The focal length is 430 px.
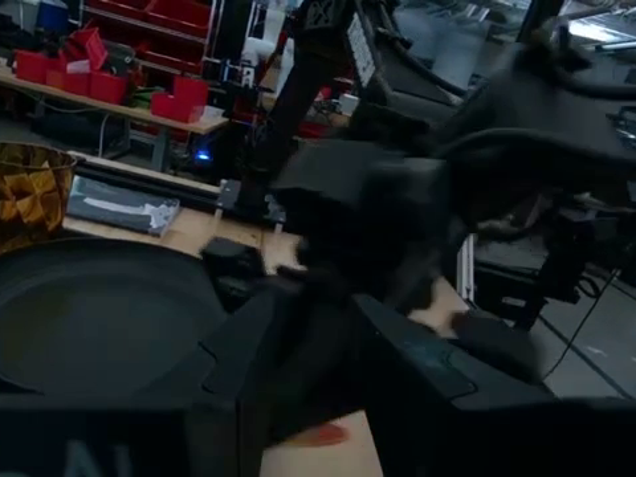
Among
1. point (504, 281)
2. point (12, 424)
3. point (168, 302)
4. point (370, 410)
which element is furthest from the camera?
point (504, 281)

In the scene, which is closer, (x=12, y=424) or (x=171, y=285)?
(x=12, y=424)

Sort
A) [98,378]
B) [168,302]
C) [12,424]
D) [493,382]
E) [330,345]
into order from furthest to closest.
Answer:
[168,302] > [98,378] > [330,345] > [493,382] > [12,424]

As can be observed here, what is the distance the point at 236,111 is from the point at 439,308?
2.571 meters

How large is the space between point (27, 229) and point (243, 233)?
352mm

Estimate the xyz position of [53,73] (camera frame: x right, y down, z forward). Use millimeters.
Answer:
(-1612, -1008, 2469)

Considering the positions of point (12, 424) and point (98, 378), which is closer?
point (12, 424)

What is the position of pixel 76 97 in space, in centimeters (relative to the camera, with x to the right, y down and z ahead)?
(-143.9, -84.1, 242.5)

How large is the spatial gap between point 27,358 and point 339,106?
2.358 m

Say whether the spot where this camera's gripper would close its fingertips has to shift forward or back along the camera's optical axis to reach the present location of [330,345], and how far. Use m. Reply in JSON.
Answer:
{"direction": "forward", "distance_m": 0.070}

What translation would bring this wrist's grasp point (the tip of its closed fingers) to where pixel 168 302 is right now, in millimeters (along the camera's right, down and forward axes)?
(-151, 45, 312)

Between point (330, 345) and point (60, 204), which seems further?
point (60, 204)

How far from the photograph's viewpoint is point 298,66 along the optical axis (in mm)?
523

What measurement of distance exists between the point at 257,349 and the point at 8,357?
319 mm

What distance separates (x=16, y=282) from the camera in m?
0.371

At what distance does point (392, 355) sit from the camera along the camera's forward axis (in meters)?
0.078

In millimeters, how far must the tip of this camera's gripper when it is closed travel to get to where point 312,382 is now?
80

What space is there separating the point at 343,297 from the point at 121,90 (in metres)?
2.759

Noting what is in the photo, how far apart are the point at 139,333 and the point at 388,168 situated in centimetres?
28.3

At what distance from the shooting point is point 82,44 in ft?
8.251

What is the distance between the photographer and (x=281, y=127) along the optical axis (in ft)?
2.076

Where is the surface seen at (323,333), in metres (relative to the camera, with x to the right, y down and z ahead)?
(0.002, 0.040, 0.182)

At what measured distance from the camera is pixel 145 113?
2.444 m

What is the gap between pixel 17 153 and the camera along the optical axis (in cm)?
43.3

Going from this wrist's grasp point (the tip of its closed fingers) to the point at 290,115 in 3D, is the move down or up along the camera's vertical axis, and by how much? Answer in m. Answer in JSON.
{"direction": "up", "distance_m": 0.193}

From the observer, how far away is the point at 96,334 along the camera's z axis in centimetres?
34.5

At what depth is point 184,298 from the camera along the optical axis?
439 mm
